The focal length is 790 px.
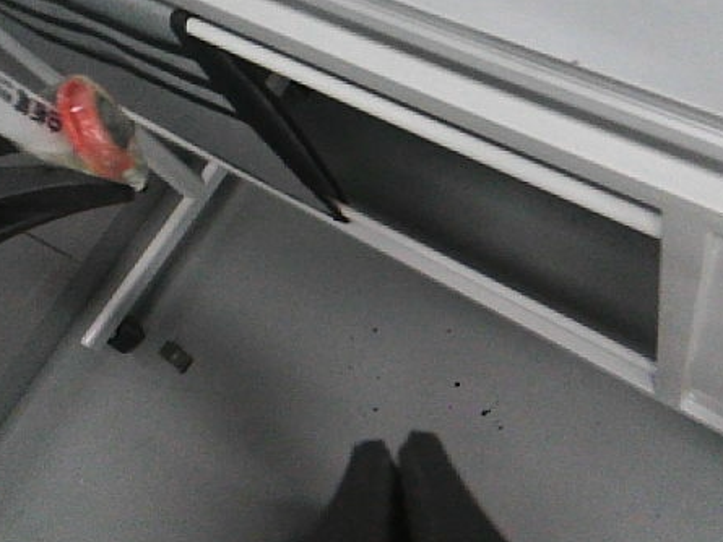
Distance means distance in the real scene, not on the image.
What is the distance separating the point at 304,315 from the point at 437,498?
112.4 cm

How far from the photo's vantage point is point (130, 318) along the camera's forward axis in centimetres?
129.3

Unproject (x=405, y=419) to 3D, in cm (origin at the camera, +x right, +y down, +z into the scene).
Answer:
(6.1, 20.6, 109.4)

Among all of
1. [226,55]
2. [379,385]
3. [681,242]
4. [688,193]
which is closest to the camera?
[688,193]

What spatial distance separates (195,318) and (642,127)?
3.569ft

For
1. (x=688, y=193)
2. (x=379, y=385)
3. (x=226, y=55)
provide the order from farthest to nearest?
1. (x=379, y=385)
2. (x=226, y=55)
3. (x=688, y=193)

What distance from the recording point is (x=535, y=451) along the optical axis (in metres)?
1.014

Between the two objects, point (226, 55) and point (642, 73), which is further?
point (226, 55)

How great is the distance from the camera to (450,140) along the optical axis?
1.268 feet

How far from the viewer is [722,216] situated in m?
0.277

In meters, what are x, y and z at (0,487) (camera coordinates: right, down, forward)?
(-0.562, 0.339, 1.279)

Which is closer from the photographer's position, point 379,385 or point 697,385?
point 697,385

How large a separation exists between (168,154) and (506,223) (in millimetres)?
493

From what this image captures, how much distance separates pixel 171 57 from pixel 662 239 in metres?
0.353

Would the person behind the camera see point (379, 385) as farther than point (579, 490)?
Yes

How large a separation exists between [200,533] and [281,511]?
0.414ft

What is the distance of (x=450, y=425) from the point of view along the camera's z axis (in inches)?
42.04

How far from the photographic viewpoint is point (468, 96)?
325mm

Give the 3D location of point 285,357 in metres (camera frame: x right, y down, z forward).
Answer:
(-0.114, 0.130, 1.197)

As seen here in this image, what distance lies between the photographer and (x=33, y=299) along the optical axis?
1.220m

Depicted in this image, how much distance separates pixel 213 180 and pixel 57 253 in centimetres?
25.5

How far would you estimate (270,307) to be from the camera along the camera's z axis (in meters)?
1.236

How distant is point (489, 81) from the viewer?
1.048 ft
